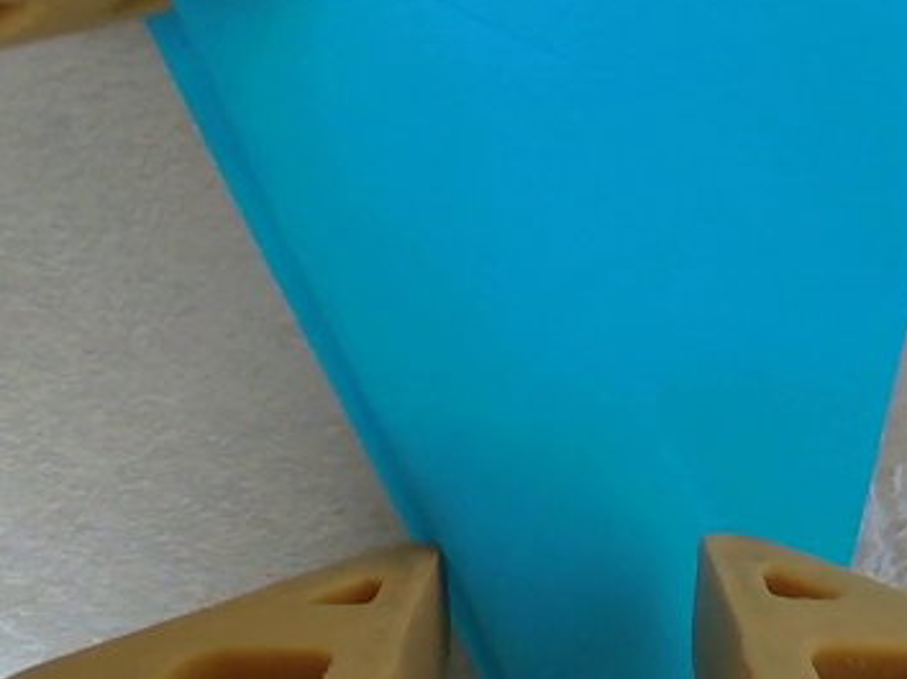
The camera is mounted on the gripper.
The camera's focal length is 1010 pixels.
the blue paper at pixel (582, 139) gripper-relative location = 0.0 inches to the right, 1.1 inches up and 1.6 inches forward
